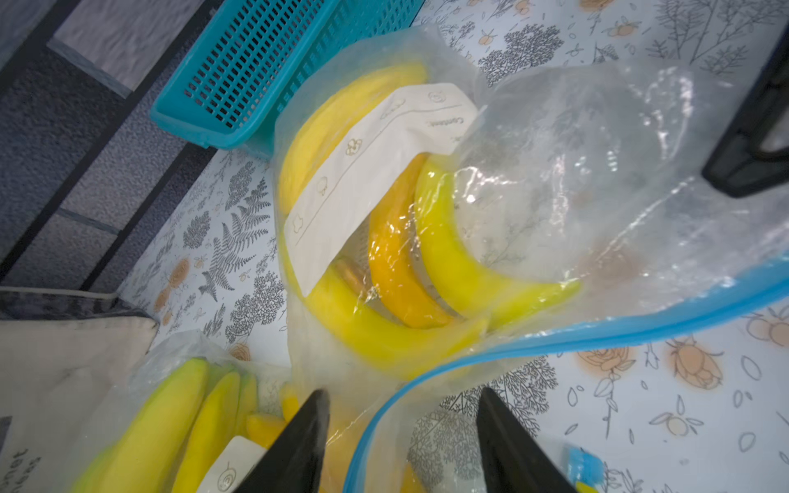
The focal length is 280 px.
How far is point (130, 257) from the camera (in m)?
0.473
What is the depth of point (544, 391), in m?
0.163
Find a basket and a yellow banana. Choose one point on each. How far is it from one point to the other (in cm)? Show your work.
Basket: at (264, 43), depth ≈ 41.2 cm
Yellow banana: at (146, 449), depth ≈ 17.7 cm
Offset across the image ≈ 40.4 cm
Depth offset = 41.2 − 17.7 = 23.5 cm
Distance = √(offset across the image² + depth offset²) = √(40.4² + 23.5²) = 46.7 cm
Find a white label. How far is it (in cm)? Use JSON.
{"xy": [420, 120], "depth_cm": 14.9}
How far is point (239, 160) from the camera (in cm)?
42.5
